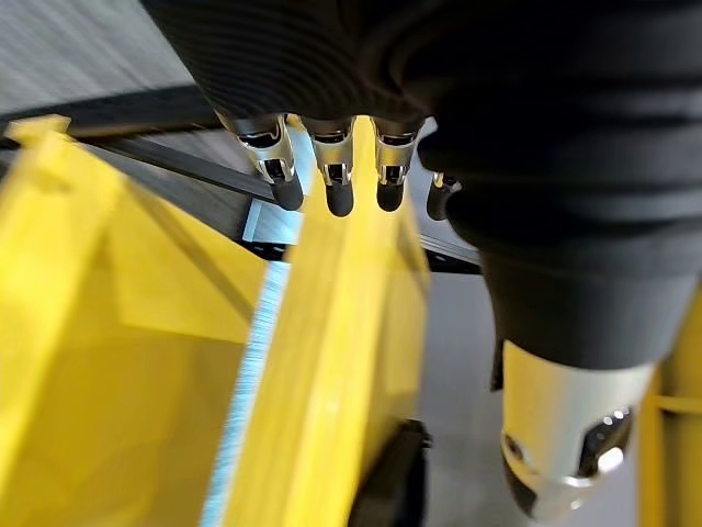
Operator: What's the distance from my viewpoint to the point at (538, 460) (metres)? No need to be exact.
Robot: 0.08 metres.
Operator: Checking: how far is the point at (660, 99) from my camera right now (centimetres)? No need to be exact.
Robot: 4 centimetres.
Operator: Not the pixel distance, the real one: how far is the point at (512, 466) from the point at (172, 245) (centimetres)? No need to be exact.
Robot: 58 centimetres.
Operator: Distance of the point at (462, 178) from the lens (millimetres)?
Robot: 62 millimetres.
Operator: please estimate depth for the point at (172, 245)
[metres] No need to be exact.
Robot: 0.55 metres.
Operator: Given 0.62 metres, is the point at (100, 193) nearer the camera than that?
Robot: Yes.
